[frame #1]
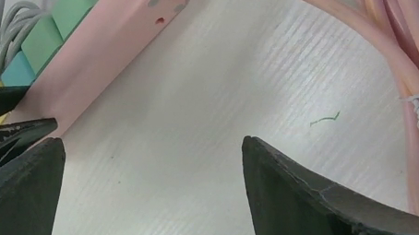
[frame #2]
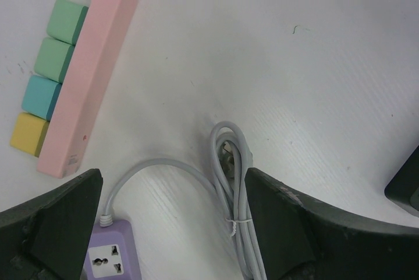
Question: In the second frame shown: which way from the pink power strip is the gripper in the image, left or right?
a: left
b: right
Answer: b

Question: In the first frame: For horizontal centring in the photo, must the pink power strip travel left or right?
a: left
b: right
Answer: b

